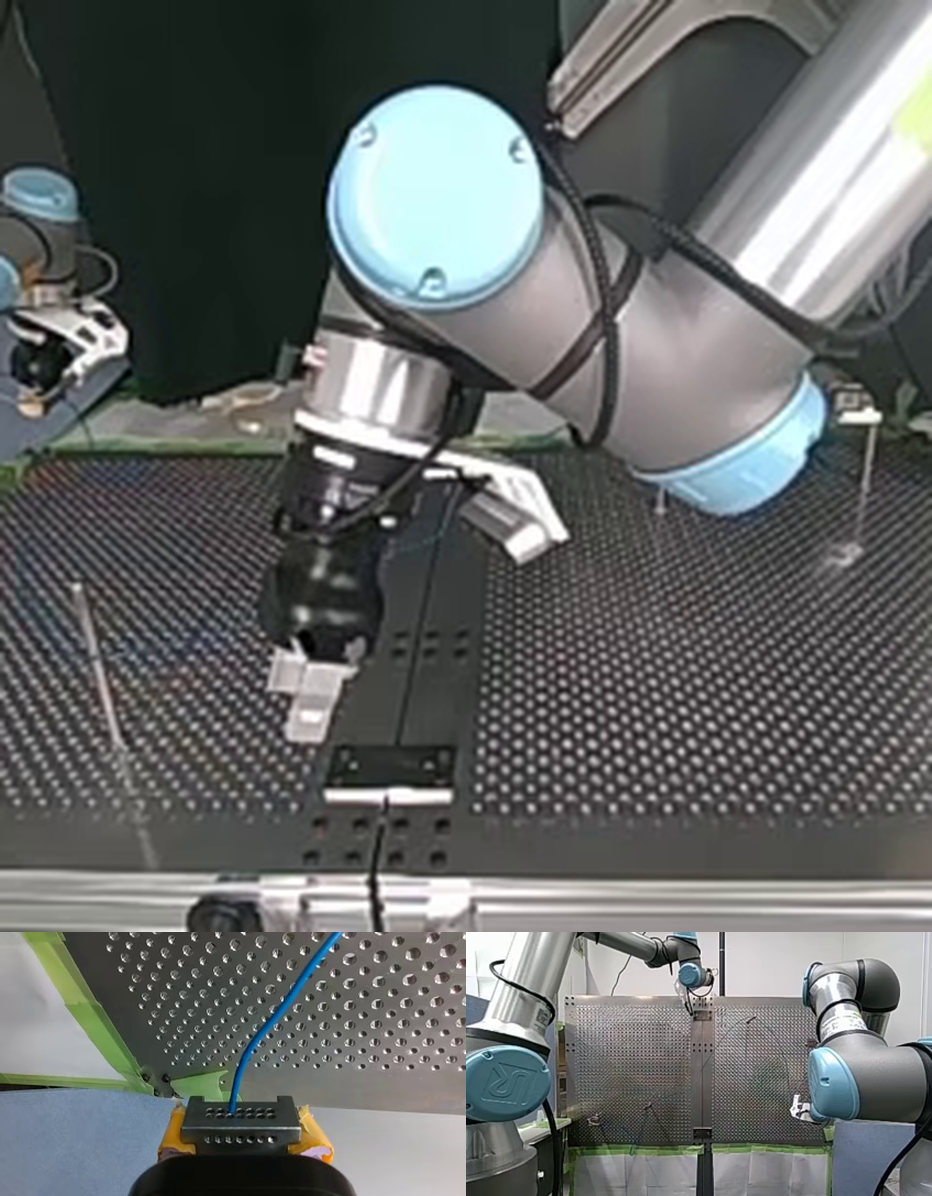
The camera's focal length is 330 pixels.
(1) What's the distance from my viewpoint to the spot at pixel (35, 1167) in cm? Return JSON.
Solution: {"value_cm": 61.9}
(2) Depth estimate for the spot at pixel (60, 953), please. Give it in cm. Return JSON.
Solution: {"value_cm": 29.8}
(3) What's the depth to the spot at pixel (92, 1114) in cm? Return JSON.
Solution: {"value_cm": 53.1}
